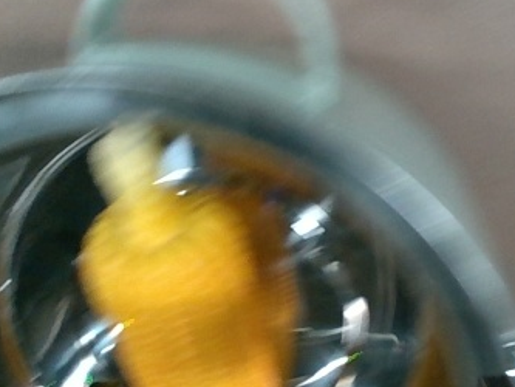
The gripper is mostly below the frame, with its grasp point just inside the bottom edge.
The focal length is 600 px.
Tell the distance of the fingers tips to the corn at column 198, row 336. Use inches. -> 1.8
